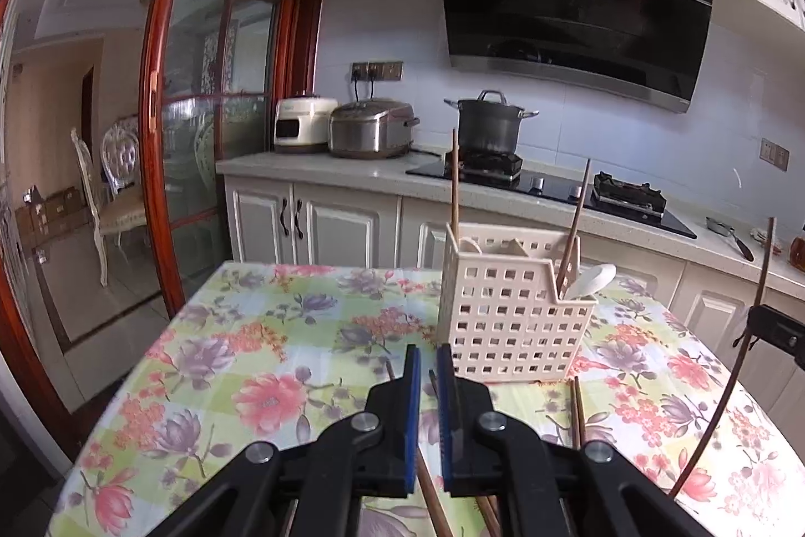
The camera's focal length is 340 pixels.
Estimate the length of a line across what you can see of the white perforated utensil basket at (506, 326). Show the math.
Real size ≈ 16.2 cm
Opposite edges: (510, 381), (525, 228)
Apparent size = √((525 − 510)² + (381 − 228)²) = 154 px
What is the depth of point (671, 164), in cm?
102.7
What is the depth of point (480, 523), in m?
0.203
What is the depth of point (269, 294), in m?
0.466
